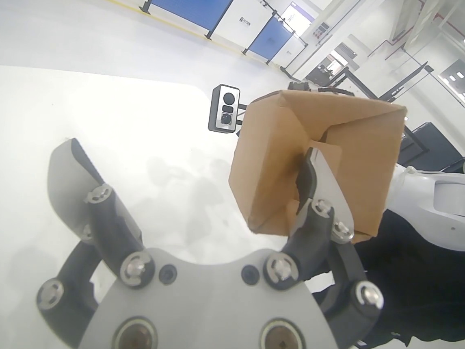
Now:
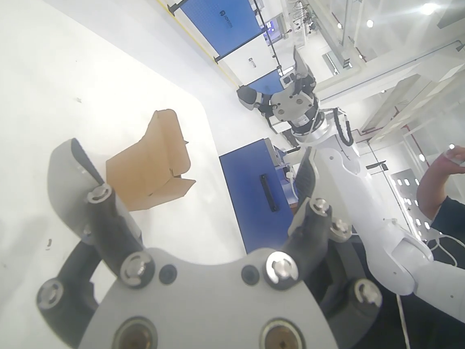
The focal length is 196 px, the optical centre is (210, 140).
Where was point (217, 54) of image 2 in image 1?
[206, 30]
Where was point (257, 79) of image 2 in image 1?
[257, 36]
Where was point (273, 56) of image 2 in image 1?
[265, 5]
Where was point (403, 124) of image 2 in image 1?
[434, 14]
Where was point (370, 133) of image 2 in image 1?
[402, 38]
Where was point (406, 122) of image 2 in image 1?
[436, 11]
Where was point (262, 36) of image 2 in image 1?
out of view
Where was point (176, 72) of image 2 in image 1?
[174, 67]
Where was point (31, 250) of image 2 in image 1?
hidden
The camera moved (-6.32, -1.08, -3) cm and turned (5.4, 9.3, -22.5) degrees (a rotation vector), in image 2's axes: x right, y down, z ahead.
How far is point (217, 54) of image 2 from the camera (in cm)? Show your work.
In image 1: (206, 30)
Lens distortion: small
With the camera's turn undone = (206, 30) rotated by (-5.4, -9.3, 22.5) degrees = (213, 53)
Parallax in x = 213 - 217 = -4 px, too small to triangulate
Estimated depth: about 391.7 cm
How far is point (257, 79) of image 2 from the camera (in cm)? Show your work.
In image 1: (257, 36)
Lens distortion: small
With the camera's turn undone = (257, 36) rotated by (-5.4, -9.3, 22.5) degrees = (254, 79)
Parallax in x = 254 - 257 = -3 px, too small to triangulate
Estimated depth: about 482.6 cm
